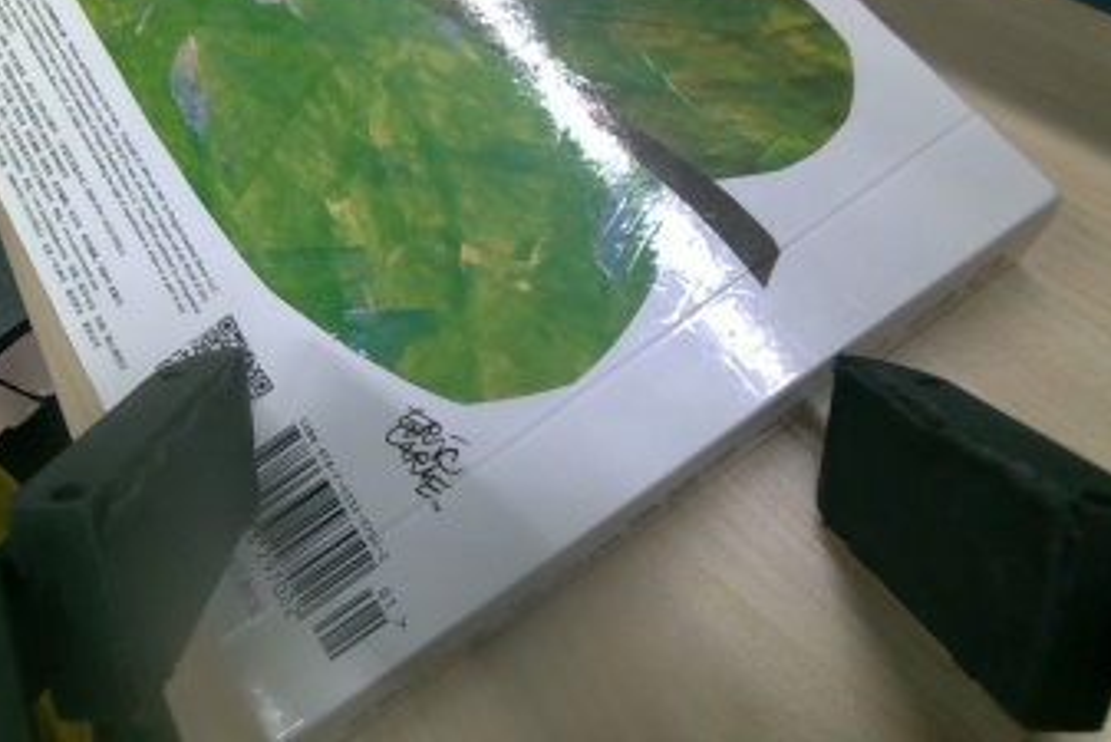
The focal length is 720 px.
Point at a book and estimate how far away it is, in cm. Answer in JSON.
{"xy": [539, 189], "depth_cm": 10.2}
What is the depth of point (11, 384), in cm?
25.4
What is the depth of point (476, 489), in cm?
9.0
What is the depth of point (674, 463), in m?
0.09
